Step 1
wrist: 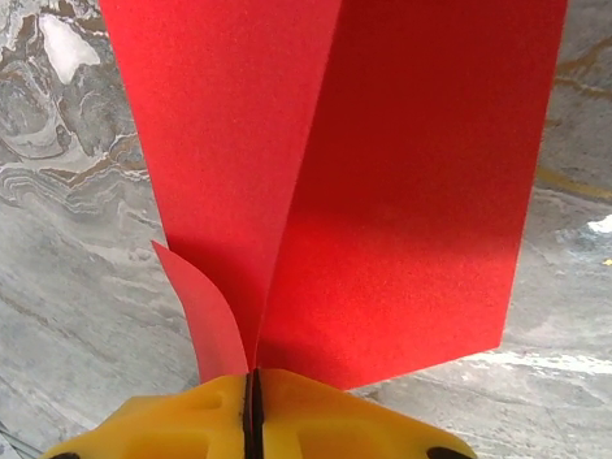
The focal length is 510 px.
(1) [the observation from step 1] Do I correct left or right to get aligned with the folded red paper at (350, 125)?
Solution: right
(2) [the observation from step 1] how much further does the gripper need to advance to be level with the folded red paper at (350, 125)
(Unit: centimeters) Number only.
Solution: 2
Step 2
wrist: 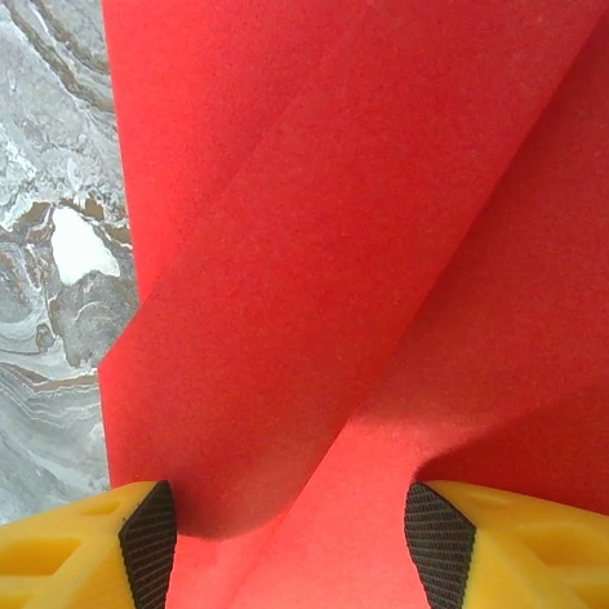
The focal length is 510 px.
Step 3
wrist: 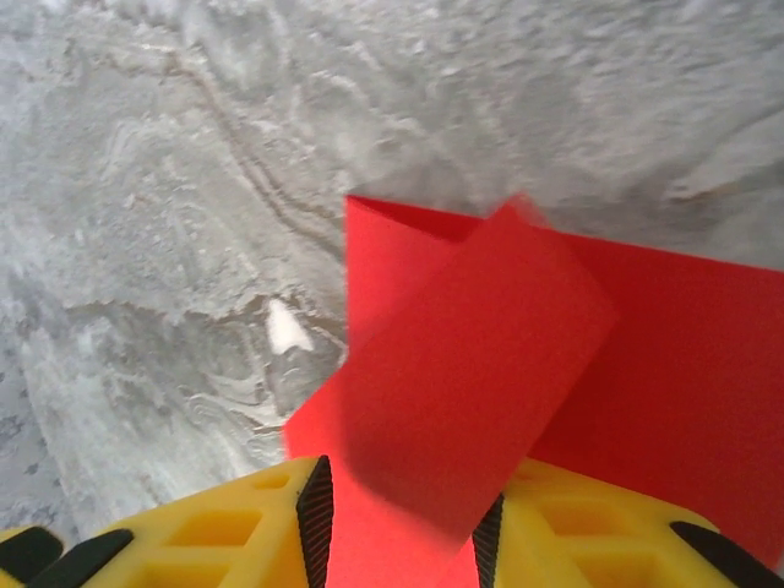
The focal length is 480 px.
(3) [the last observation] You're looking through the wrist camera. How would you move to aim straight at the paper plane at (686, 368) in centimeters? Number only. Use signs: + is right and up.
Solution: [4, 3]
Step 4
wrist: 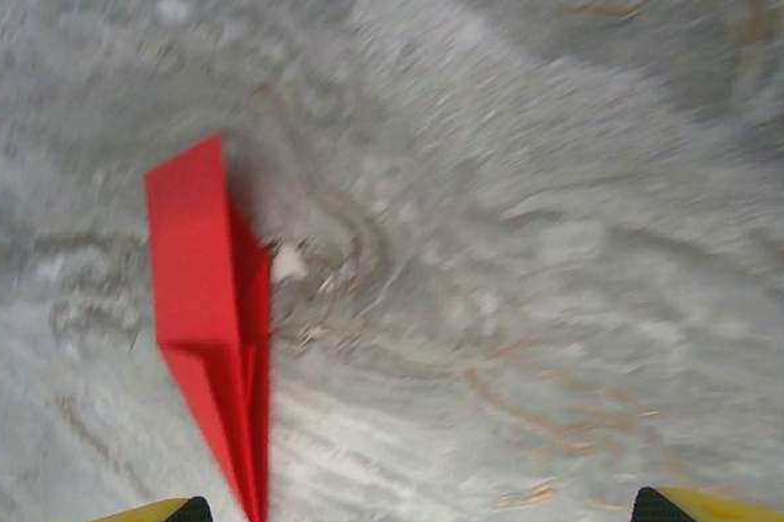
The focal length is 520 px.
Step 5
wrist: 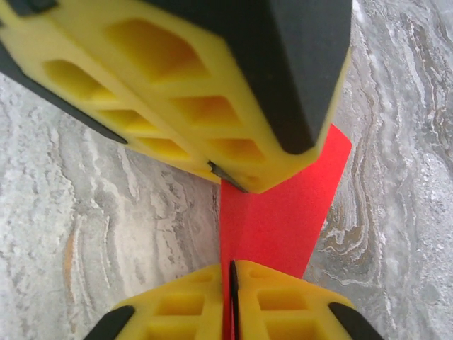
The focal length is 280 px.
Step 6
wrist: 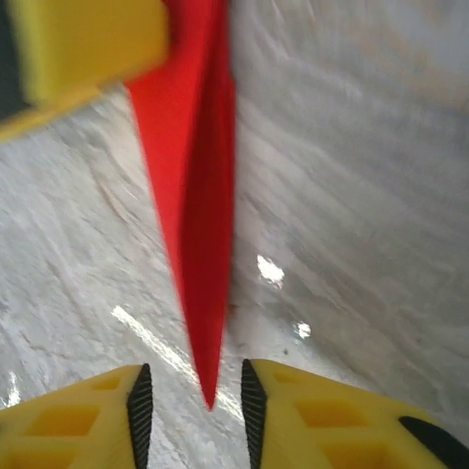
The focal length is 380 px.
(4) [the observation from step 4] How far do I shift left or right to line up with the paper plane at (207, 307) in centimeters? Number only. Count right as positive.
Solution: -10
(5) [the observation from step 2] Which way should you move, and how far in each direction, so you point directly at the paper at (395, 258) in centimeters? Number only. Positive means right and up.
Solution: [1, 5]
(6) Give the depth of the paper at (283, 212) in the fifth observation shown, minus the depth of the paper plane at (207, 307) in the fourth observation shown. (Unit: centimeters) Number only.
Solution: -13
